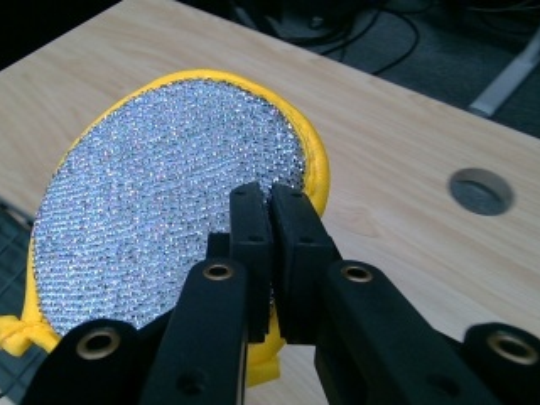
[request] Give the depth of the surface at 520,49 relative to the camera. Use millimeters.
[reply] ~1467 mm
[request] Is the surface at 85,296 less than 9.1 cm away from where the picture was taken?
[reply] No
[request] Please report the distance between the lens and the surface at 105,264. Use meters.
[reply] ~0.127 m
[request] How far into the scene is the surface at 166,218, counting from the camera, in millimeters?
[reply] ~130 mm
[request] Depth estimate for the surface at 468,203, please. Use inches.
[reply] ~12.8 in
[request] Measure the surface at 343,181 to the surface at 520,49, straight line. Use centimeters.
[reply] ~153.6 cm
